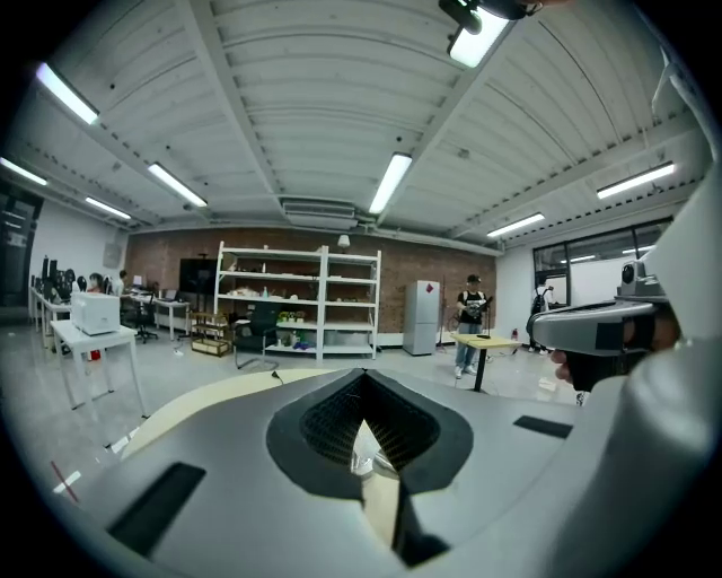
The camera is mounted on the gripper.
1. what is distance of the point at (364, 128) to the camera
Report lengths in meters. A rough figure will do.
1.3
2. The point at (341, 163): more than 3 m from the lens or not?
no
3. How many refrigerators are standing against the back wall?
Just one
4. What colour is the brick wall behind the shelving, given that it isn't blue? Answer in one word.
Brown
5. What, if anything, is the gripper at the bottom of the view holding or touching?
It seems to have a shiny, pale, pointed object between its dark jaws, though exactly what that is isn't clear.
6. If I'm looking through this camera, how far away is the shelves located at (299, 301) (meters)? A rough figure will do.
2.7
